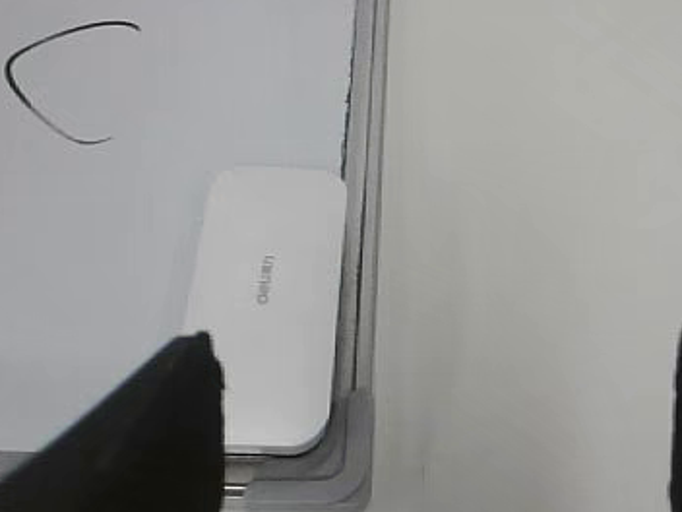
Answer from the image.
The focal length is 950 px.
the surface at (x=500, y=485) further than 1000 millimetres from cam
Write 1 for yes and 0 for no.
0

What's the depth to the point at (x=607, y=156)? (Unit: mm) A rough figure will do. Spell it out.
Four hundred eighty-one millimetres.

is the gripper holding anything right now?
No, there's nothing held between the dark jaws at the edges.

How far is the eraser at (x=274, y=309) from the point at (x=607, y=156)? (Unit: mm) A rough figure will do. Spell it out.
One hundred ninety-nine millimetres.

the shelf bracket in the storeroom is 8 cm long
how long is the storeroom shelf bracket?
The storeroom shelf bracket is 8 cm long.

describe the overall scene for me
A white rounded block with a deli logo rests at the corner of a grey-framed whiteboard, near a curved black line. To the right is a plain pale surface. Dark gripper parts show at the lower left and the right edge.

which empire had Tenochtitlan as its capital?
The Aztec Empire

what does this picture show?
A close view of a whiteboard corner with a white deli-branded block on it and a black pen stroke nearby.

